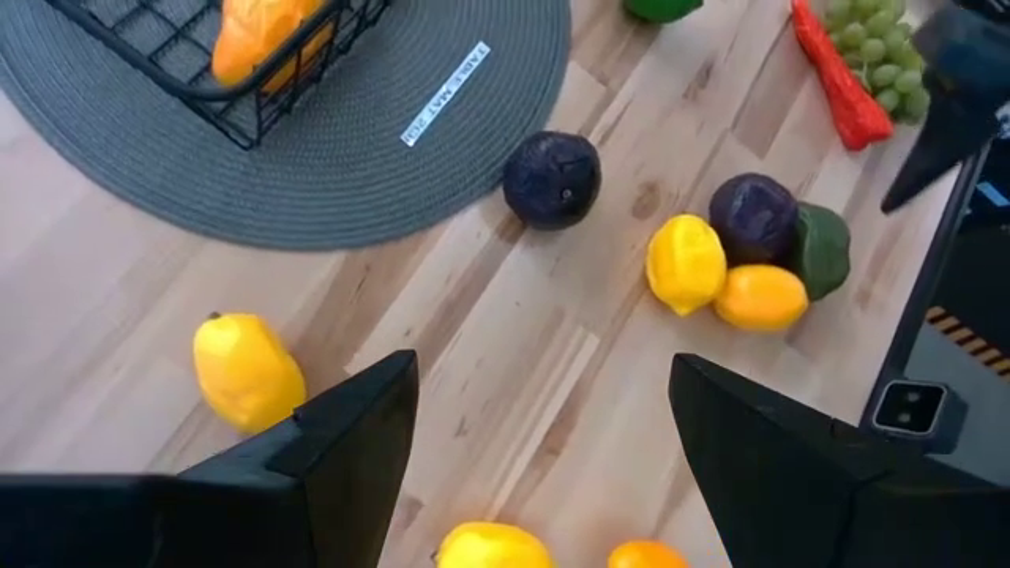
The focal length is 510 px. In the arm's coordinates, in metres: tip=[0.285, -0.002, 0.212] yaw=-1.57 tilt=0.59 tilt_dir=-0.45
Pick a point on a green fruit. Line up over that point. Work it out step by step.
Green fruit: pixel (818, 261)
Spot straight below the gripper: (428, 379)
Gap right in the image ~ 0.272 m
Gap up in the image ~ 0.081 m
Image right, in the arm's axes = (cos(yaw), sin(yaw)) = (cos(-1.57), sin(-1.57)) = (0.001, -1.000)
Image up, in the arm's axes = (-sin(yaw), cos(yaw)) = (1.000, 0.001)
Move = gap right * image right + gap up * image up = 0.272 * (0.001, -1.000) + 0.081 * (1.000, 0.001) = (0.081, -0.272) m
New position = tip + move = (0.285, -0.002) + (0.081, -0.272) = (0.366, -0.274) m
Length of the move = sqrt(0.081**2 + (-0.272)**2) = 0.284 m
Lined up before the move (within 0.02 m)? 0.284 >= 0.02, so no
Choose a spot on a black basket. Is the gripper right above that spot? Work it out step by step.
Black basket: pixel (160, 32)
Spot straight below the gripper: (428, 379)
Gap right in the image ~ -0.168 m
Gap up in the image ~ 0.206 m
Image right, in the arm's axes = (cos(yaw), sin(yaw)) = (cos(-1.57), sin(-1.57)) = (0.001, -1.000)
Image up, in the arm's axes = (-sin(yaw), cos(yaw)) = (1.000, 0.001)
Move = gap right * image right + gap up * image up = -0.168 * (0.001, -1.000) + 0.206 * (1.000, 0.001) = (0.206, 0.168) m
New position = tip + move = (0.285, -0.002) + (0.206, 0.168) = (0.491, 0.166) m
Length of the move = sqrt(0.206**2 + 0.168**2) = 0.266 m
Lined up (within 0.02 m)? 0.266 >= 0.02, so no
